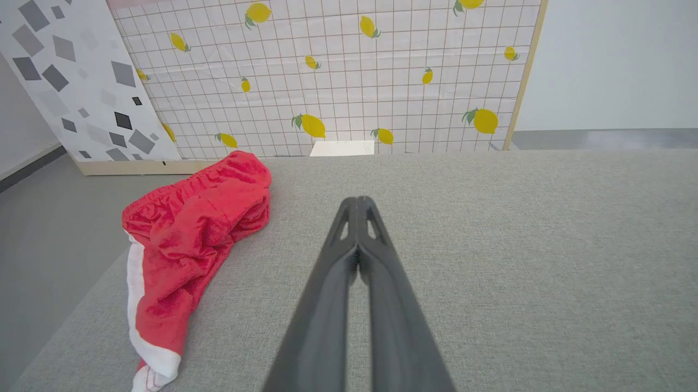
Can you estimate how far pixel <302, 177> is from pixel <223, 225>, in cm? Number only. 16.4
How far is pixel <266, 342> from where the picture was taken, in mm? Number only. 209
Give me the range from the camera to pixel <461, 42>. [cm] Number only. 75.8
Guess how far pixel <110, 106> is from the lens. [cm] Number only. 97.3
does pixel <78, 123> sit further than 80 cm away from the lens yep
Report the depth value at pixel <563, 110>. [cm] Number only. 102.5
